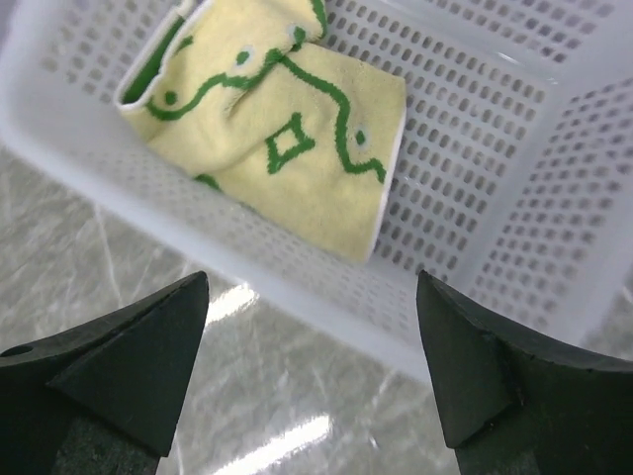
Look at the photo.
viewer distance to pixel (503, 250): 0.263 meters.
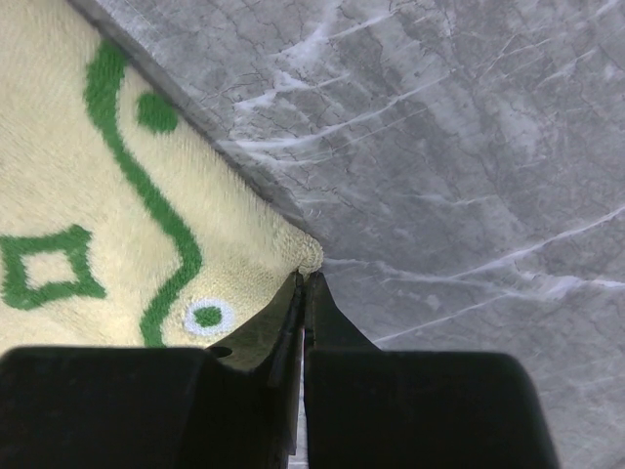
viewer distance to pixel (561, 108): 0.122 meters.
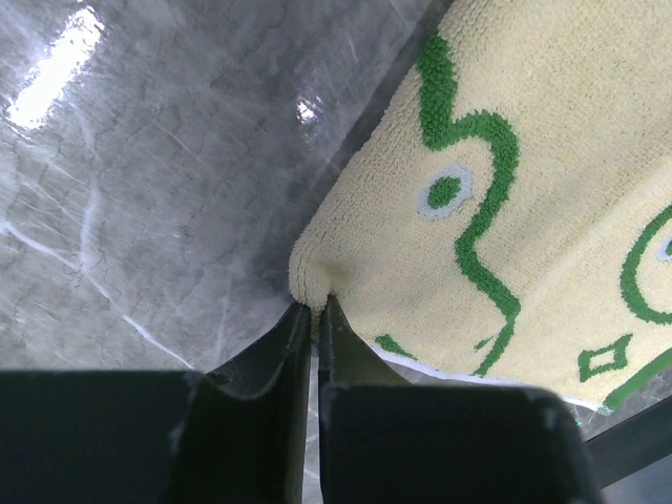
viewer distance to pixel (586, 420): 0.272 meters.
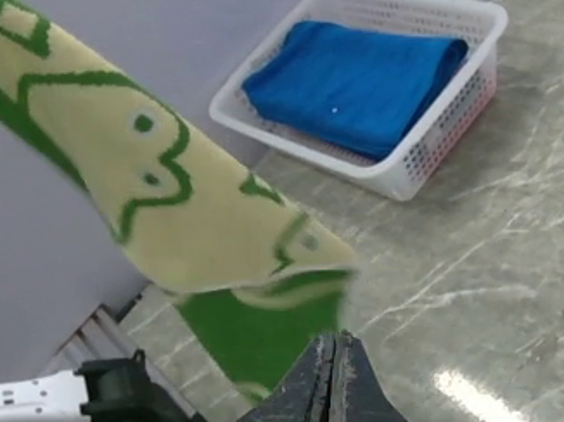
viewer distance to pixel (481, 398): 0.602 meters.
